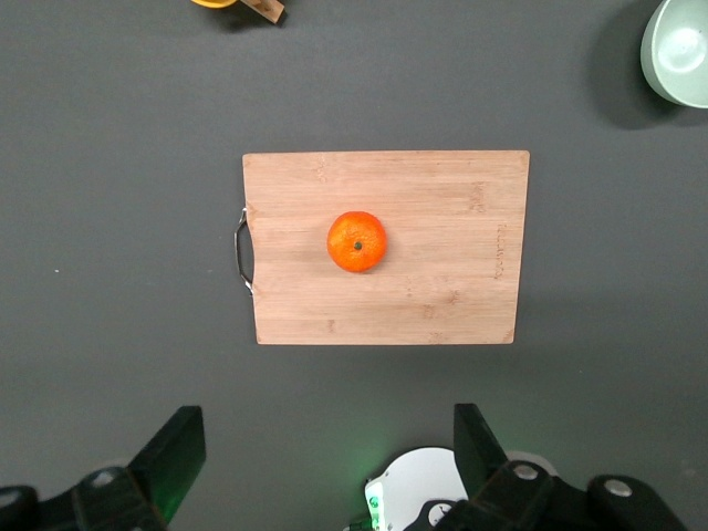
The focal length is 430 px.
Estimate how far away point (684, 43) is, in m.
0.461
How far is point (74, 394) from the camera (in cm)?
59.0
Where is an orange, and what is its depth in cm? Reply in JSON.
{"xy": [357, 235], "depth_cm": 46.4}
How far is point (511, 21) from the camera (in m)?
0.467
